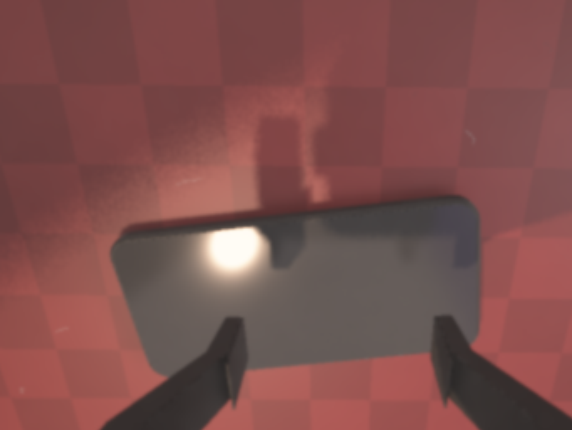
How far does the phone seen at (306, 283) lie from the point of view of this shot?
18.2 centimeters
Tell me the distance between the camera and point (450, 74).
15.3 centimeters
Give an estimate of the distance between the phone seen at (306, 283) and point (450, 74).
10.0 centimeters
Pick the nearer of point (384, 74) and point (265, 204).
Point (384, 74)
how far away is point (37, 0) from the camera in this shot
16.2 centimeters
Tell me which of point (440, 32) and point (12, 372) is more distant from the lens.
Point (12, 372)
Can you tell how far point (527, 98) is from the camera?
15.2 centimeters
